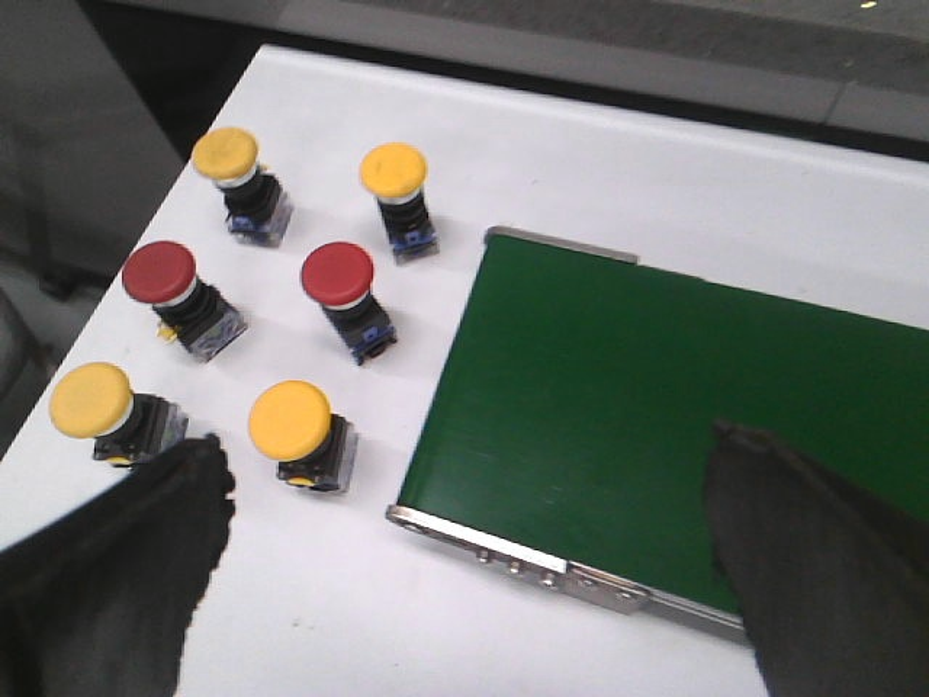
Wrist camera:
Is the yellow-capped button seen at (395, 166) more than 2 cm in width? Yes
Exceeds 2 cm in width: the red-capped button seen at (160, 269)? Yes
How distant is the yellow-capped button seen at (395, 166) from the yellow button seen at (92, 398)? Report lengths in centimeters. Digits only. 19.1
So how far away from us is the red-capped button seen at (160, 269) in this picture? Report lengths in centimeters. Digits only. 37.0
